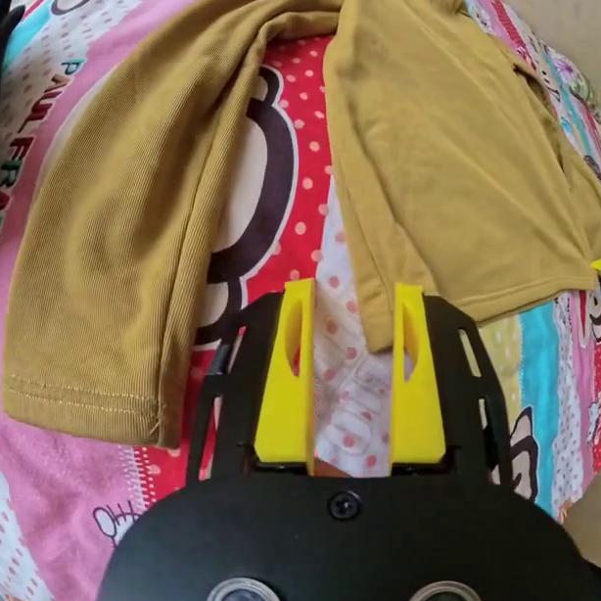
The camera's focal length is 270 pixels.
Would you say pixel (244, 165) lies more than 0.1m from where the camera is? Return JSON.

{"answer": true}

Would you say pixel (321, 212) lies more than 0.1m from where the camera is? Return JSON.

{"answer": true}

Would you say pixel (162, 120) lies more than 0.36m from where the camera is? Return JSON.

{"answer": false}

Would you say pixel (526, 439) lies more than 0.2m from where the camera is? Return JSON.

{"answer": true}

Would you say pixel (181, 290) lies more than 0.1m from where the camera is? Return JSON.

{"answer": true}

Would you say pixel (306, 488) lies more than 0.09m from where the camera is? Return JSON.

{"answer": false}

